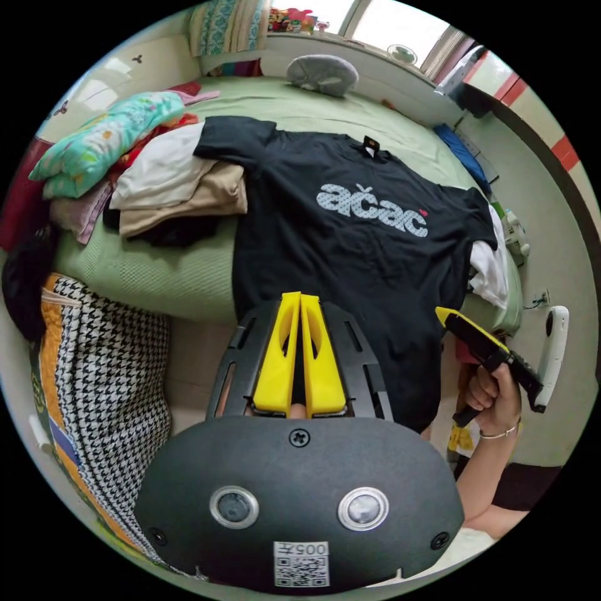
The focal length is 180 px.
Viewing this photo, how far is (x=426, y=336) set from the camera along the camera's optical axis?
30.8 cm

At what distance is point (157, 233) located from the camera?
0.830 ft

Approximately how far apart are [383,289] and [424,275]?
0.442 feet

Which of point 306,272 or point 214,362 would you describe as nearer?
point 306,272

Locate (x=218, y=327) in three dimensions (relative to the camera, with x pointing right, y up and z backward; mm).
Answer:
(-384, -103, -743)

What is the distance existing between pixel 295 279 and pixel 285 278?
0.065 feet

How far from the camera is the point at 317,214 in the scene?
340mm

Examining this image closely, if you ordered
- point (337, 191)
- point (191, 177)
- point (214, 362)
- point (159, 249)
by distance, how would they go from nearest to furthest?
1. point (191, 177)
2. point (159, 249)
3. point (337, 191)
4. point (214, 362)

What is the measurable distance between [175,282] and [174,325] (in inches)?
22.23

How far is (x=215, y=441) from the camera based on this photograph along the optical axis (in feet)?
0.144

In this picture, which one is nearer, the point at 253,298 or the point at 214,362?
the point at 253,298

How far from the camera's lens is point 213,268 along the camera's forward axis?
0.300 m

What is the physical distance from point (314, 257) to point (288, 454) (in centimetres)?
31.3

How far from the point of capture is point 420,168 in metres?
0.499

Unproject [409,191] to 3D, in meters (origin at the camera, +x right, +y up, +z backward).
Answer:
(0.340, 0.362, -0.429)

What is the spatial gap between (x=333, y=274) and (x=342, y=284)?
0.085ft

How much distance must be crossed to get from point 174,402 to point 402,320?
982 millimetres

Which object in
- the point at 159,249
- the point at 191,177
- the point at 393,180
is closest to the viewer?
the point at 191,177

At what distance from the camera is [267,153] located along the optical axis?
0.300 metres

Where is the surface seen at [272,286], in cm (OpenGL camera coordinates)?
(-5.6, 3.4, -31.4)

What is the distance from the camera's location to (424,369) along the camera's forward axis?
284 millimetres

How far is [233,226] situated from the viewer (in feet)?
1.019

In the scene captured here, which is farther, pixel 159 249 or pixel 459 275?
pixel 459 275
